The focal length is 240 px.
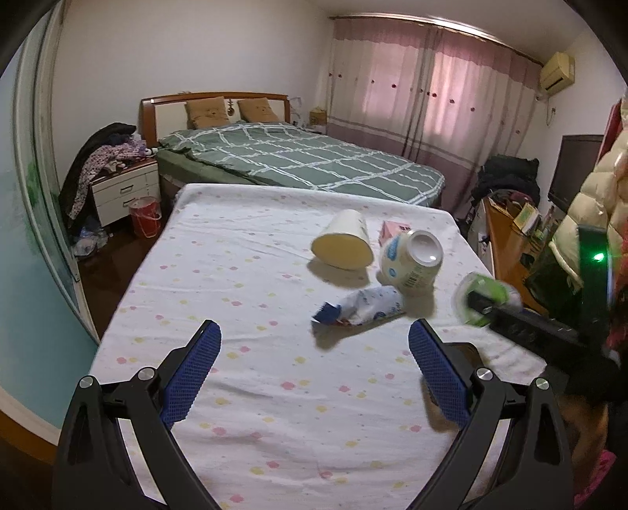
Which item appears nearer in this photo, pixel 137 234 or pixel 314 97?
pixel 137 234

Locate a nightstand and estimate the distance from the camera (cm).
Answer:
(126, 192), 139.7 cm

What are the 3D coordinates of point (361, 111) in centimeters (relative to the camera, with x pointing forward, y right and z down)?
(287.1, 69.6, -204.9)

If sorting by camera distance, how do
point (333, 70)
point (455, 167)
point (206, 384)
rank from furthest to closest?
1. point (333, 70)
2. point (455, 167)
3. point (206, 384)

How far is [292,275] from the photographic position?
316 mm

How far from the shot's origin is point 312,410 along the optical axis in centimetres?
17.8

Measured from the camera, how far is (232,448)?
0.14m

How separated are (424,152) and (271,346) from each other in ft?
10.32

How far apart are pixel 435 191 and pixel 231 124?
1976 millimetres

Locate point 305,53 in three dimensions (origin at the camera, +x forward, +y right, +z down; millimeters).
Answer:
(2497, -77, -2889)

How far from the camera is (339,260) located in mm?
333

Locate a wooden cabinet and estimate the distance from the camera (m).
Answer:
(506, 239), 1.055 m

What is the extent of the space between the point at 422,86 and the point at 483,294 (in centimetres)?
324.9

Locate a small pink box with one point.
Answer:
(394, 230)

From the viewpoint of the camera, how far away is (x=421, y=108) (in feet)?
7.83

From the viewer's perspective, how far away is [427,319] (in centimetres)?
28.1

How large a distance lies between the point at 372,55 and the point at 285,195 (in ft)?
11.12

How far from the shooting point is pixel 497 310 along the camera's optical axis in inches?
6.19

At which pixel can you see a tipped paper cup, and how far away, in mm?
(343, 245), 319 mm

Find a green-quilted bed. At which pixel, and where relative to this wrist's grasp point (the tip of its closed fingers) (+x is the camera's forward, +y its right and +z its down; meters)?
[306,160], offset (1.399, -0.031, -0.688)

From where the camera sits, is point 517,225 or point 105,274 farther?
point 517,225

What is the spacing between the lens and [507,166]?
183.6cm

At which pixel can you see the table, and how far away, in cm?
(236,392), 18.0 cm
